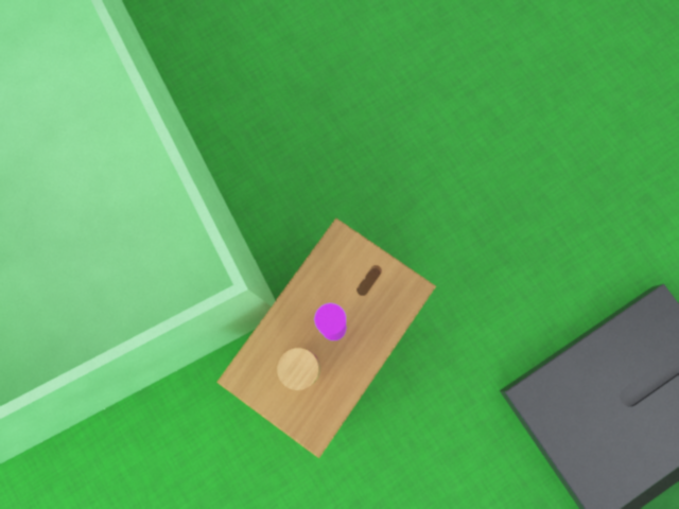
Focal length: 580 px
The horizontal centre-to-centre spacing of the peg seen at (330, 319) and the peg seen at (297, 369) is 0.02 meters.
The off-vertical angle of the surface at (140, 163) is 90°.
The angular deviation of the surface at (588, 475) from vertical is 90°.
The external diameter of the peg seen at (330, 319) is 0.01 meters.
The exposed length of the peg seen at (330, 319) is 0.06 meters.
